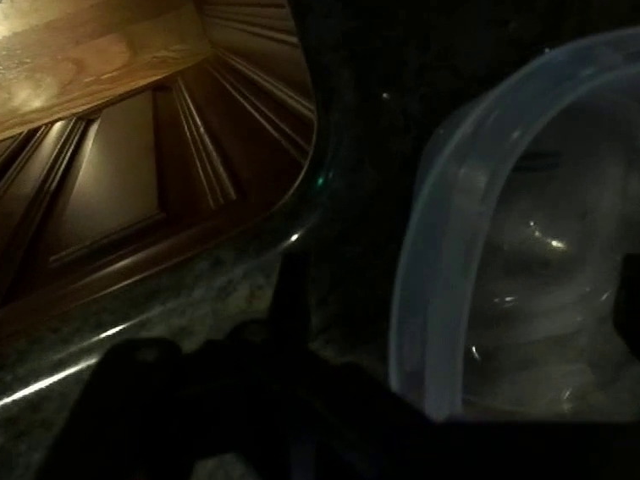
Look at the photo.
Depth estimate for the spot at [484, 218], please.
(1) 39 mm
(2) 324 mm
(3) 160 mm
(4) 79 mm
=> (3)
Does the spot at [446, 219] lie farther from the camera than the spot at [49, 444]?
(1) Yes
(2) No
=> (2)
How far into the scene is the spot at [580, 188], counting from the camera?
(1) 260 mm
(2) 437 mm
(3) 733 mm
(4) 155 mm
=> (1)
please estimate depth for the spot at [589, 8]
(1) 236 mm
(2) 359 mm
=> (1)
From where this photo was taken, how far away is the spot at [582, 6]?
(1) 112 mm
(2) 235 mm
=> (2)
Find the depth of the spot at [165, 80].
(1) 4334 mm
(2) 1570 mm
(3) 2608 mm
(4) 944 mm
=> (4)
